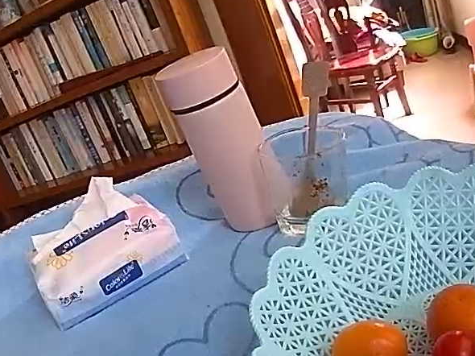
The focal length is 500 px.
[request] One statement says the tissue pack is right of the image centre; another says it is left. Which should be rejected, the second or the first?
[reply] The first.
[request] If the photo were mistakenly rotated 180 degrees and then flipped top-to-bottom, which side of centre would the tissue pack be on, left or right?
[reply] Right.
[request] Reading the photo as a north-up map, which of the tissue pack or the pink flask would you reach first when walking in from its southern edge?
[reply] The tissue pack.
